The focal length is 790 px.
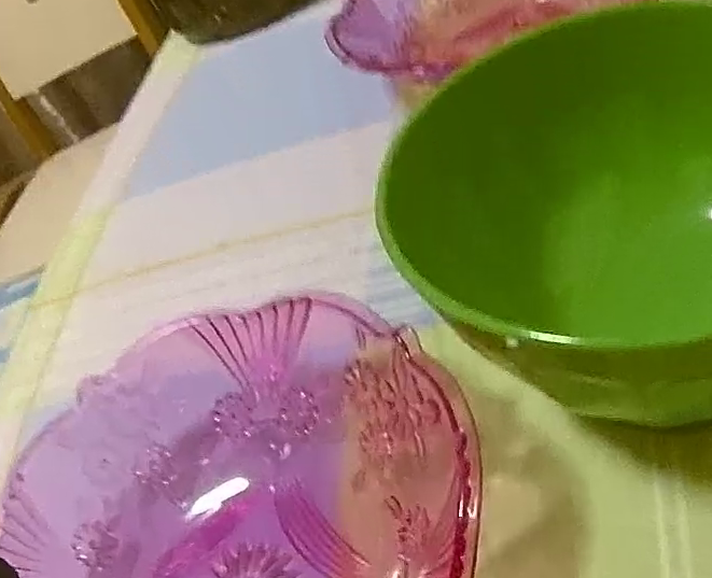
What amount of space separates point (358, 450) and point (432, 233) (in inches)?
2.82

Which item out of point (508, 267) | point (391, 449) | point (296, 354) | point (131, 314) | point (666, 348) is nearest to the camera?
point (666, 348)

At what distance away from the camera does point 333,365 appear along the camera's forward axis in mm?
219

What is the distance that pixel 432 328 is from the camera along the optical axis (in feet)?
0.94

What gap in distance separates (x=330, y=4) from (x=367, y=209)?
249 millimetres

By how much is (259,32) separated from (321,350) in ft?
1.29

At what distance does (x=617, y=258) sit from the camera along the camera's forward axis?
252 millimetres

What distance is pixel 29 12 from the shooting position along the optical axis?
137.4 centimetres

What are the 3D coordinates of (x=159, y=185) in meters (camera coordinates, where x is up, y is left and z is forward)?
(0.062, 0.114, 0.459)

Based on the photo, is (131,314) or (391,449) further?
(131,314)

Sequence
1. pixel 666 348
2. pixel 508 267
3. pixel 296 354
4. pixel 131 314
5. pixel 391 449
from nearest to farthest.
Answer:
pixel 666 348 → pixel 391 449 → pixel 296 354 → pixel 508 267 → pixel 131 314

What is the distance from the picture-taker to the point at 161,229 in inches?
16.63

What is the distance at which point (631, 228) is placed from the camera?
255mm

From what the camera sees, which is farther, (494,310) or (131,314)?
(131,314)

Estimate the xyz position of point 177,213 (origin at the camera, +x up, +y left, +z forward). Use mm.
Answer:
(42, 96, 427)

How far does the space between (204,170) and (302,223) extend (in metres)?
0.11

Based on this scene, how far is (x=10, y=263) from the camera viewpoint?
4.259ft

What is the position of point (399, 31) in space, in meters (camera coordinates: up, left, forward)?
(0.148, -0.021, 0.445)

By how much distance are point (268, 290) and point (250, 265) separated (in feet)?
0.08

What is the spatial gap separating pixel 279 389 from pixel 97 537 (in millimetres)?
71

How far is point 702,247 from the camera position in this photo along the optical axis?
0.784 feet

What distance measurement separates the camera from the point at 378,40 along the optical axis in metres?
0.43
